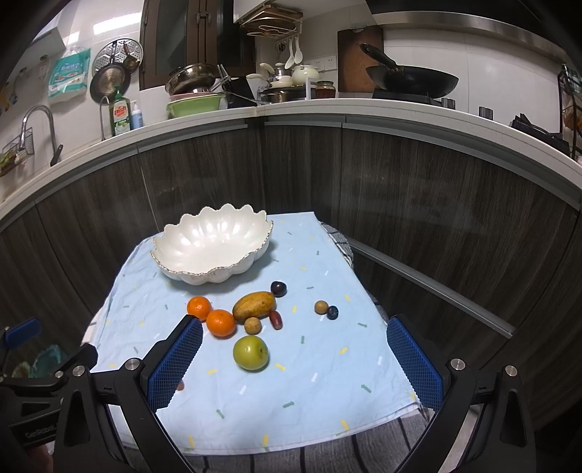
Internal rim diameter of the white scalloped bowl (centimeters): 27
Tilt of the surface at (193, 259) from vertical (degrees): 87
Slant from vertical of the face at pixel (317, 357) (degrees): 90
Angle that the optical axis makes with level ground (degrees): 31
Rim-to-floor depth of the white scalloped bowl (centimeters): 6
